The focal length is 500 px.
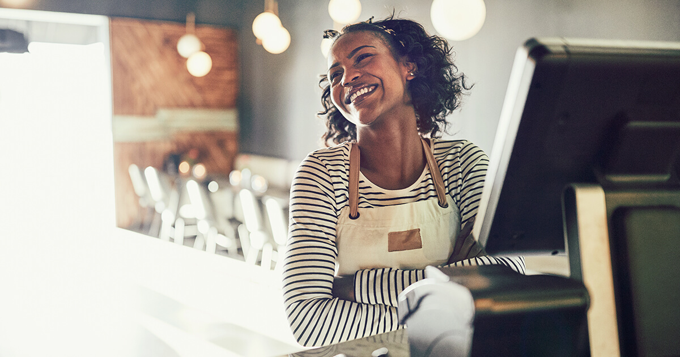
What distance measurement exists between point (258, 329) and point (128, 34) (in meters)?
5.22

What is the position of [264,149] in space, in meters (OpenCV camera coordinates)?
(-1.14, -0.44, 7.58)

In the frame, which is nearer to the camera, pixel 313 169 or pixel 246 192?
pixel 313 169

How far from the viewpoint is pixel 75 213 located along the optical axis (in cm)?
851

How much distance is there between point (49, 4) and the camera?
6.45m

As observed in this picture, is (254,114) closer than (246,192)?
No

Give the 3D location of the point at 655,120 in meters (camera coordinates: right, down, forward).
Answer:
(0.42, -0.08, 0.67)

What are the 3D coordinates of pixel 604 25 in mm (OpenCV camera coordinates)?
(1867, -1079, 3559)

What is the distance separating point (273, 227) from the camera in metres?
4.18

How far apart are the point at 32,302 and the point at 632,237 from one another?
4744mm

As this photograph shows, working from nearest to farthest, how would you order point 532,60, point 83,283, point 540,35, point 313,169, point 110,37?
point 532,60 < point 313,169 < point 540,35 < point 83,283 < point 110,37

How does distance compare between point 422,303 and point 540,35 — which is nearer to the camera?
point 422,303

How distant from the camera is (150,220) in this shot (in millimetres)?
7445

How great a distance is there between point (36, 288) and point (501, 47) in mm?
4663

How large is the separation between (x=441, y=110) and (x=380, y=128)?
0.26m

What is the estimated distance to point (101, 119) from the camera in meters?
7.88

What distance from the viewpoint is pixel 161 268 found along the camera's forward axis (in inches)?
209

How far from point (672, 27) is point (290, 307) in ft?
10.7

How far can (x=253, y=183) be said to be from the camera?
215 inches

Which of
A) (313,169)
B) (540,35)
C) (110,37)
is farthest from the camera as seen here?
(110,37)

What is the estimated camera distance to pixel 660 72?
0.64 meters

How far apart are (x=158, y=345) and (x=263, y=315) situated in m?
0.81

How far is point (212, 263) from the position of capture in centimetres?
539
